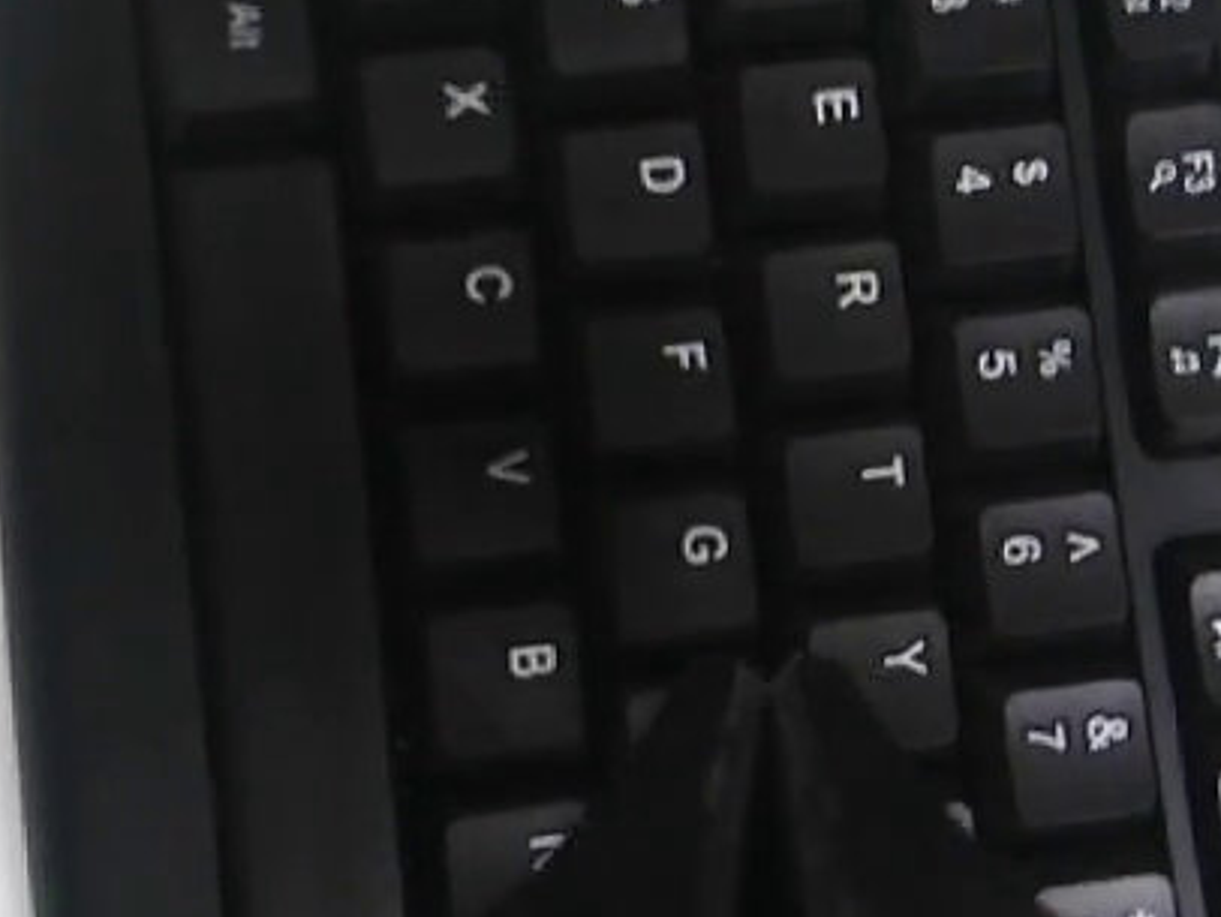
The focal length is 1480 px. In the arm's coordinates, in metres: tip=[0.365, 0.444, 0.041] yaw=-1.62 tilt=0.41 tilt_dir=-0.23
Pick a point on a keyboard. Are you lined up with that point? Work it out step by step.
Keyboard: pixel (602, 226)
Going straight down, the gripper lands at: (730, 778)
Gap right in the picture ≈ -0.014 m
Gap up in the picture ≈ 0.055 m
Picture right, in the arm's axes = (cos(yaw), sin(yaw)) = (cos(-1.62), sin(-1.62)) = (-0.049, -0.999)
Picture up, in the arm's axes = (-sin(yaw), cos(yaw)) = (0.999, -0.049)
Move = gap right · picture right + gap up · picture up = -0.014 · (-0.049, -0.999) + 0.055 · (0.999, -0.049) = (0.056, 0.011) m
Target = tip + move = (0.365, 0.444) + (0.056, 0.011) = (0.421, 0.455) m
Distance to move = √(0.056² + 0.011²) = 0.057 m
Lined up (within 0.02 m)? 0.057 ≥ 0.02, so no
